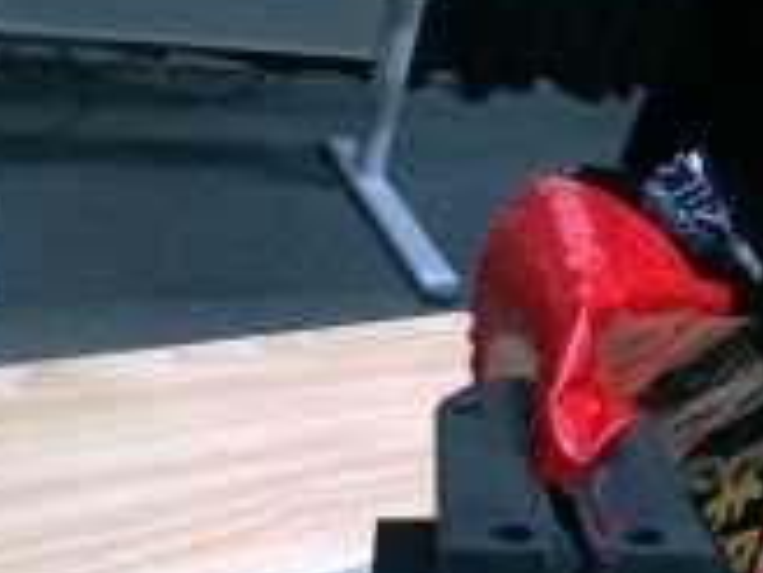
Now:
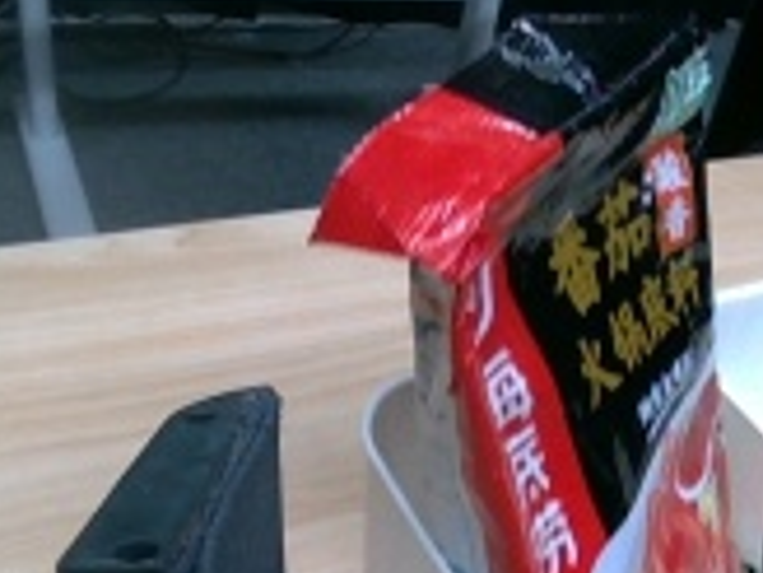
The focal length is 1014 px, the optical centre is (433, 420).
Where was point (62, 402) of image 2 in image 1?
out of view
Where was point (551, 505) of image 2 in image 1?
out of view
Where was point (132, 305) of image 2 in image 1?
out of view
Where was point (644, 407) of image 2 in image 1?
out of view
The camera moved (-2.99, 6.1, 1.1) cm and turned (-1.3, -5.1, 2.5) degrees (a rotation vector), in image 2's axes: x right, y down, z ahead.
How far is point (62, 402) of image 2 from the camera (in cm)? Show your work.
Same point in image 1: out of view, so can't triangulate
Depth by eye: about 37.7 cm
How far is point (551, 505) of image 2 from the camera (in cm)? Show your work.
Same point in image 1: out of view, so can't triangulate
Depth by eye: about 24.5 cm
